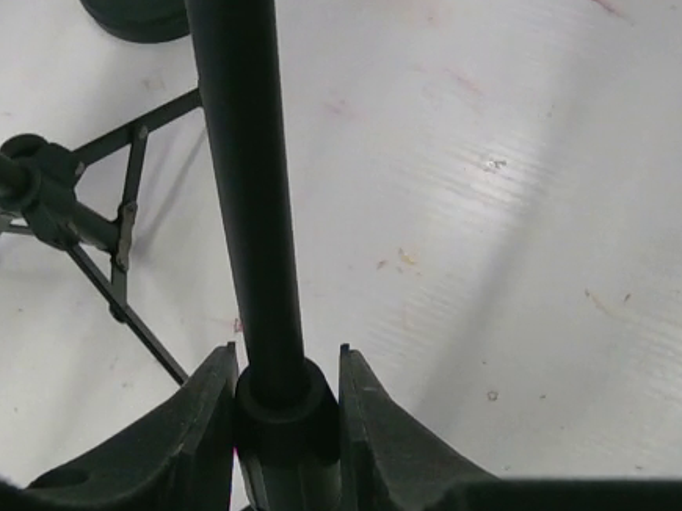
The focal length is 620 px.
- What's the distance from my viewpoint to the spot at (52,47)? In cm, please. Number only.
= 37.1
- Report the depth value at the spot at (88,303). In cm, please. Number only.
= 31.6
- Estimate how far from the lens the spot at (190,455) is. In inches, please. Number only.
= 3.2
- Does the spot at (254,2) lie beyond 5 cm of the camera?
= yes
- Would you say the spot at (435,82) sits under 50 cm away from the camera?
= yes
